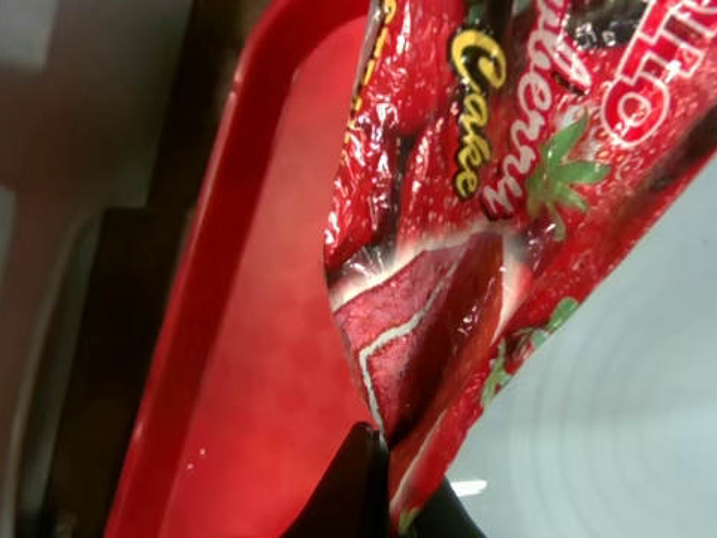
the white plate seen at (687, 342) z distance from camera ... 6 in.
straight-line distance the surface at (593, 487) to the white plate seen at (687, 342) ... 2 in.
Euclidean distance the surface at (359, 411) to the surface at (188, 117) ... 5 in.
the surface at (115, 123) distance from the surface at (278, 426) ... 5 in.
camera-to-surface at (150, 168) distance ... 8 in.
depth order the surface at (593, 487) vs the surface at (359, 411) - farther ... The surface at (359, 411).
